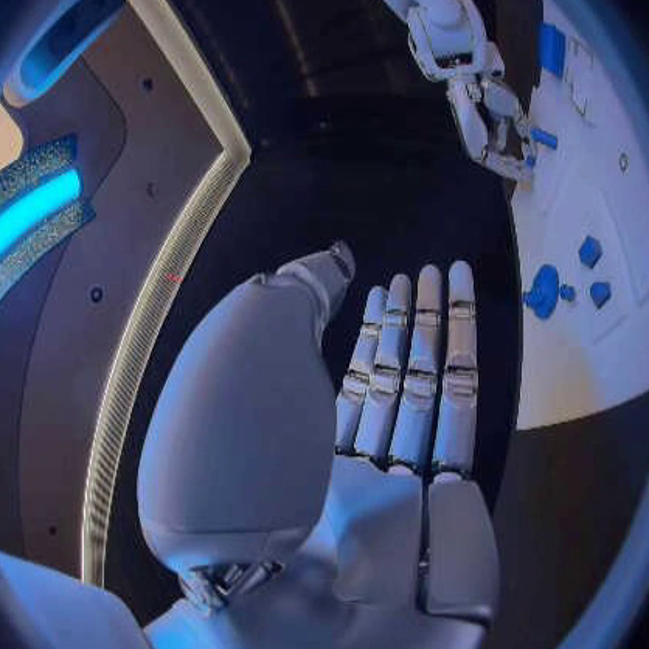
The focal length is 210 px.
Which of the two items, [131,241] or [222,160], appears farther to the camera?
[222,160]

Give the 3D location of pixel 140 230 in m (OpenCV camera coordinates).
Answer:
(-1.176, -0.502, 0.995)

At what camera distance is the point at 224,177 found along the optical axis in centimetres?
138.1

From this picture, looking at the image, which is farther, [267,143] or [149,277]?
[267,143]

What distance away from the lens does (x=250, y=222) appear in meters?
1.135

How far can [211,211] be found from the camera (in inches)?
52.78

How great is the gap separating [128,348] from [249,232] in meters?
0.992

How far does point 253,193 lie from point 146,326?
3.290ft

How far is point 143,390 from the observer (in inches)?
40.12

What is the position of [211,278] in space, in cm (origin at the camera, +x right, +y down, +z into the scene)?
(-64.2, -21.5, 109.3)

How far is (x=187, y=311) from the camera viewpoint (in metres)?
1.090

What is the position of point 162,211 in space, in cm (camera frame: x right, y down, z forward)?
(-108.2, -62.4, 109.2)

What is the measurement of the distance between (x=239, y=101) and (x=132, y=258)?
1327mm

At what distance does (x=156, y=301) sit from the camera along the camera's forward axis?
1.110 m

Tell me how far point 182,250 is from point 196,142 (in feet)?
2.334

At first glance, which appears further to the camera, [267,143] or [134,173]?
[267,143]

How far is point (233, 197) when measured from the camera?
1340 mm

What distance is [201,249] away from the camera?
4.141 feet

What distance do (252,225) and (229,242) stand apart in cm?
17.4

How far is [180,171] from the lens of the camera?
114.8 cm

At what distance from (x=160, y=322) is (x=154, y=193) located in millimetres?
713
